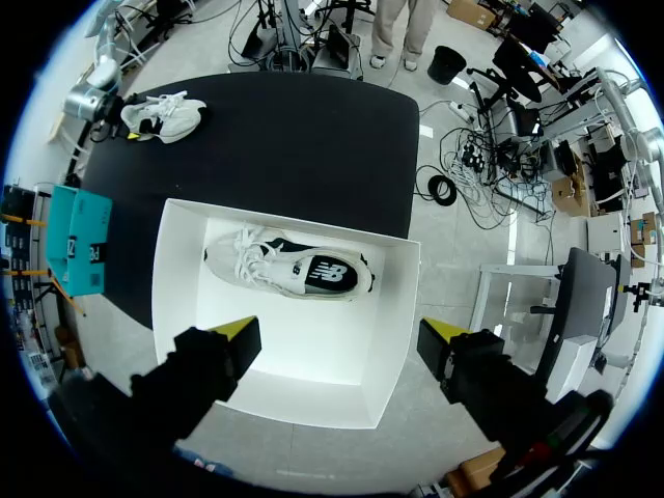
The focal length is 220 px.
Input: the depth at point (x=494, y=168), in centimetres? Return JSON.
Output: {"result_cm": 118.5}
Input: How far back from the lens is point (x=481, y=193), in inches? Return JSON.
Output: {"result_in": 48.7}
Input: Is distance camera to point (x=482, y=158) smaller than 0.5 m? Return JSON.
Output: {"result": false}
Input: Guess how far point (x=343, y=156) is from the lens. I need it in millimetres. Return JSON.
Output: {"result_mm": 415}
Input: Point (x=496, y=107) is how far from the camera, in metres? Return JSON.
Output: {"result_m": 1.091}
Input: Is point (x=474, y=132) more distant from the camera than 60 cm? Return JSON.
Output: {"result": true}
